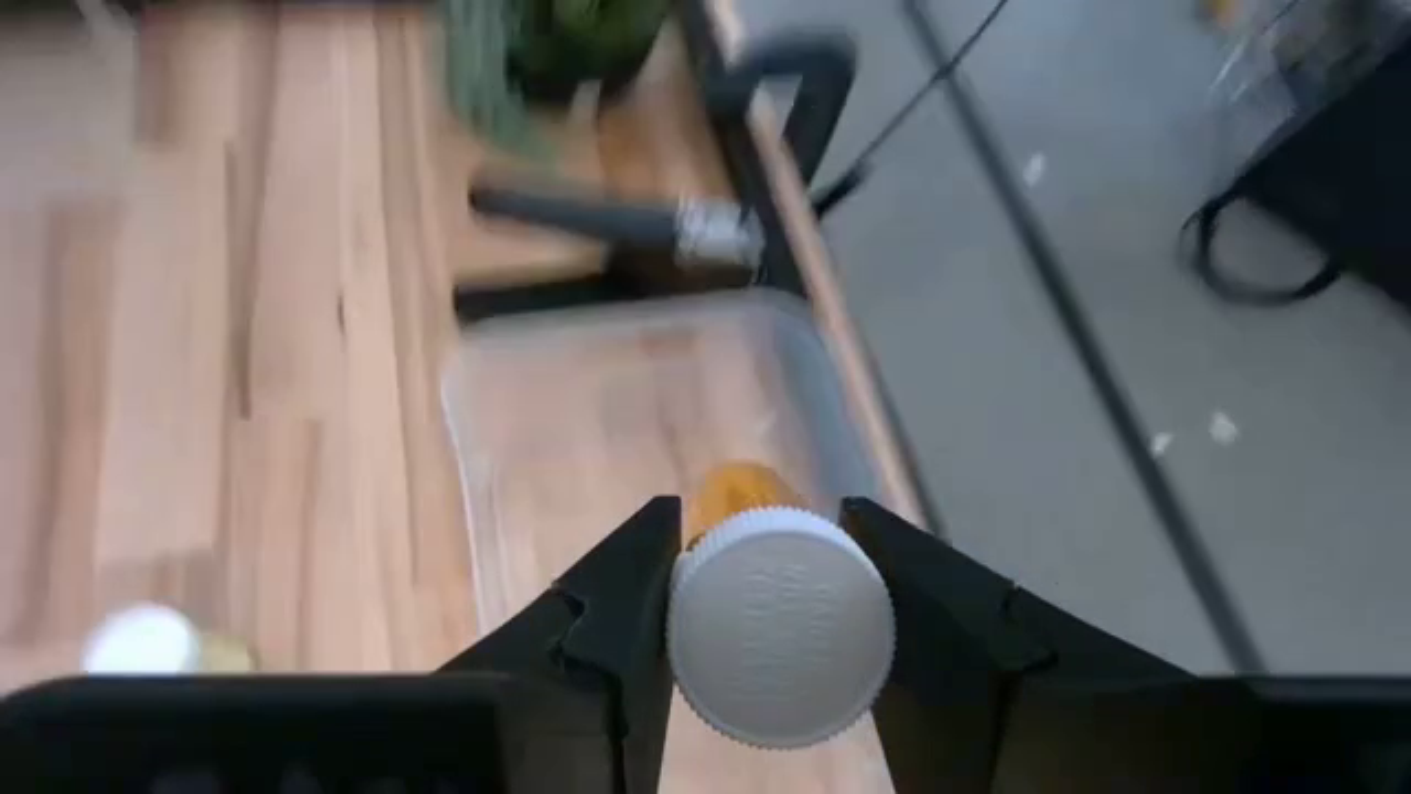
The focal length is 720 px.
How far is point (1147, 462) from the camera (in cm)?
139.4
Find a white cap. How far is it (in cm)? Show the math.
Location: (781, 625)
Edge pixels: (780, 508), (780, 746)
Span in pixels = 746 - 508 = 238 px
Actual span ≈ 2.7 cm
Distance from the camera = focal length · actual span / span in pixels = 720 · 2.7 / 238 = 8.2 cm
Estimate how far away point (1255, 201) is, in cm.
174.2
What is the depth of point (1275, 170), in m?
1.686
